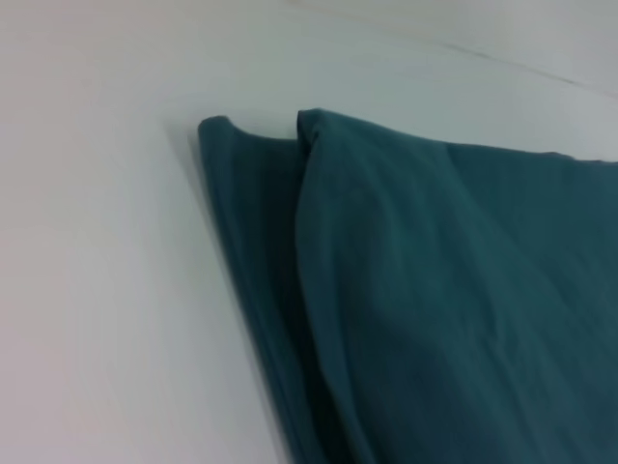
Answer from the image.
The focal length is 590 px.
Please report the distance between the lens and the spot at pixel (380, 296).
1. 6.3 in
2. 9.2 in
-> 2. 9.2 in
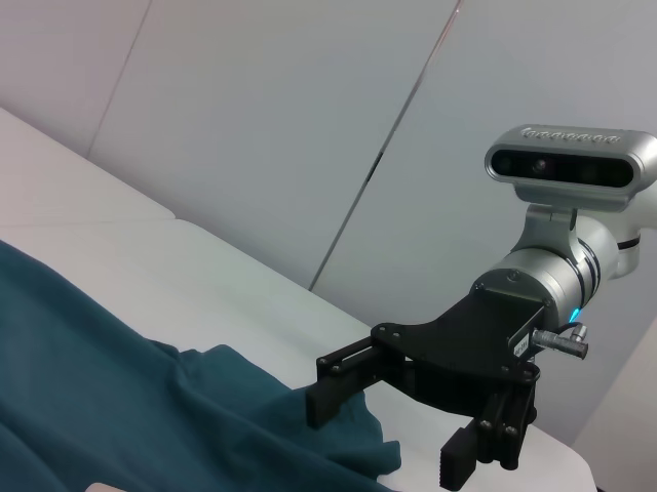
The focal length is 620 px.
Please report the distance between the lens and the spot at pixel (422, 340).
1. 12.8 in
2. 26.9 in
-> 1. 12.8 in
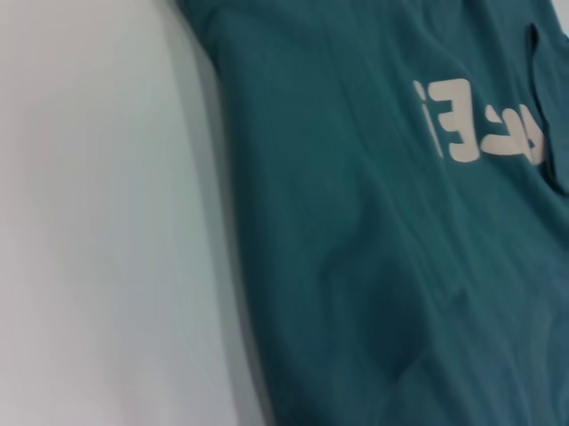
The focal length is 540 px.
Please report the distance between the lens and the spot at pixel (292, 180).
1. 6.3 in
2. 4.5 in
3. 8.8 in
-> 3. 8.8 in
